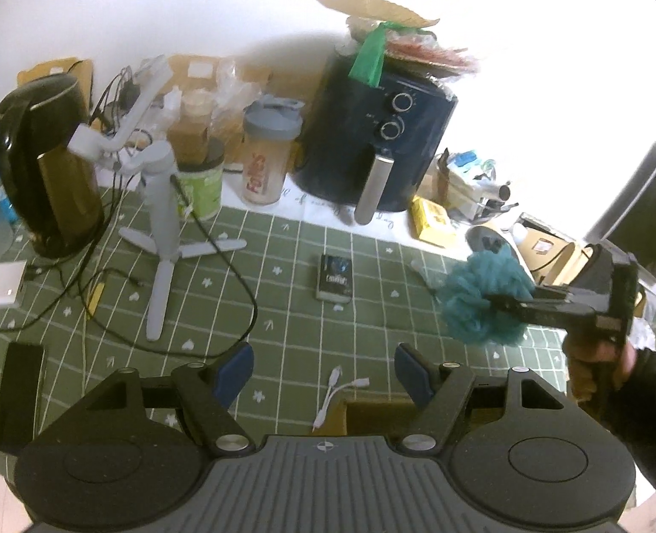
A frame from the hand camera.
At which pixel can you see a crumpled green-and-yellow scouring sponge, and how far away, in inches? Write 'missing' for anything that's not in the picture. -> missing
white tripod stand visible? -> yes
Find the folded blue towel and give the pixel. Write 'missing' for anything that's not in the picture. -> missing
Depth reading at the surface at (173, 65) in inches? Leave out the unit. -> 27.5
